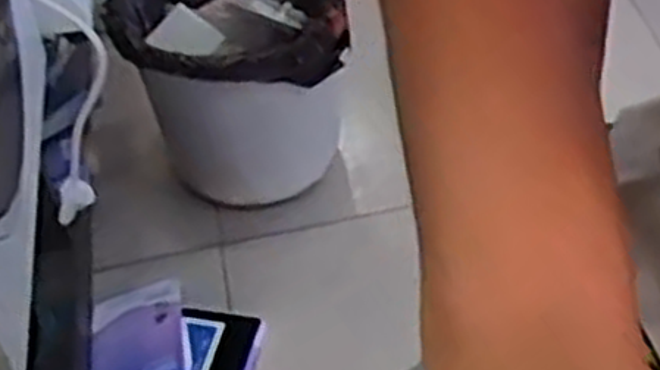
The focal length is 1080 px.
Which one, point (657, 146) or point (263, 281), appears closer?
point (657, 146)

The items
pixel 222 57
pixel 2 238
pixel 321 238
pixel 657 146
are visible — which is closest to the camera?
pixel 657 146

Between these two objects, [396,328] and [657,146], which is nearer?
[657,146]

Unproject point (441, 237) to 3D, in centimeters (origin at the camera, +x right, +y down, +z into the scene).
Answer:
(3.4, 1.6, 33.0)

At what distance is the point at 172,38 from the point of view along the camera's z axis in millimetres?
1070

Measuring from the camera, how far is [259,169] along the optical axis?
1182 millimetres

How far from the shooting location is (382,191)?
119.2 centimetres

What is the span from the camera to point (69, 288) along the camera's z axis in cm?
113.7

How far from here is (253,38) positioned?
1.08 m

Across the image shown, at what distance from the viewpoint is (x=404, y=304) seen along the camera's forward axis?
111.9 cm

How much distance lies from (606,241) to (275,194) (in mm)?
910

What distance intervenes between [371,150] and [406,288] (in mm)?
160

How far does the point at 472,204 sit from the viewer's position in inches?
12.99

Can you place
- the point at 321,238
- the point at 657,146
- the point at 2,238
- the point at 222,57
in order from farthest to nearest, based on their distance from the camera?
1. the point at 321,238
2. the point at 222,57
3. the point at 2,238
4. the point at 657,146

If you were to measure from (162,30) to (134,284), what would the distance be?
281mm

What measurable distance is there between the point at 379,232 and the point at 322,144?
0.11 m

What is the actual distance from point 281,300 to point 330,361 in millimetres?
87

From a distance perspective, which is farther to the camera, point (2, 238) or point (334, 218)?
point (334, 218)

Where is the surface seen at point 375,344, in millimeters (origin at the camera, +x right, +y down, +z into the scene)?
(47, 163, 1109)

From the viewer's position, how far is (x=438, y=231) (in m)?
0.33

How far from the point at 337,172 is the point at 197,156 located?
0.507 ft

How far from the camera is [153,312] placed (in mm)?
1127

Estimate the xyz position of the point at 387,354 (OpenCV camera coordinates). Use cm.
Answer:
(5.8, 17.3, 110.6)
